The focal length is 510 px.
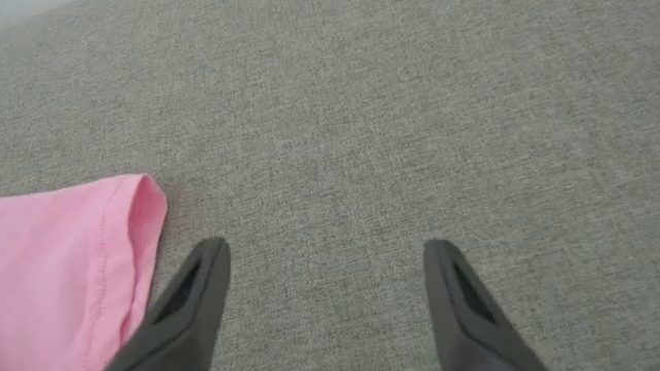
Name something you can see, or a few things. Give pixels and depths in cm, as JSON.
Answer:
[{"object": "leg hem", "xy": [123, 252], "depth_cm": 20.1}]

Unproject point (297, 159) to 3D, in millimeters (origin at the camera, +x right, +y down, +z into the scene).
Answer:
(-14, -11, 217)

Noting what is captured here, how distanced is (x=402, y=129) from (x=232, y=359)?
11.2 centimetres

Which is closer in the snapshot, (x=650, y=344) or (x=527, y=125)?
(x=650, y=344)

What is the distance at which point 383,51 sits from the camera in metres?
0.242

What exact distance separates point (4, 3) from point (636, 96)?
21.53 inches

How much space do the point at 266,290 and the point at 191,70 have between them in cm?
13.6

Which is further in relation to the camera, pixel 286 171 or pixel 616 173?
pixel 286 171

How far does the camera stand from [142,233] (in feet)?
0.687

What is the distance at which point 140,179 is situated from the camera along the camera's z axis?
0.213 meters

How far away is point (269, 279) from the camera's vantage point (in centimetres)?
19.1

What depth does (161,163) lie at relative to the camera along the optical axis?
0.766ft

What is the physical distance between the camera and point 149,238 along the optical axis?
0.209 meters

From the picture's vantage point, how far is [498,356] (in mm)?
80

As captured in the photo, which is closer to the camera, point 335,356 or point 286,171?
point 335,356

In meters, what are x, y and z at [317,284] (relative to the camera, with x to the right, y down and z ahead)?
(-0.005, 0.036, 0.186)

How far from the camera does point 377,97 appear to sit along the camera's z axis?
0.743ft

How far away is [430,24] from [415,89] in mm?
43
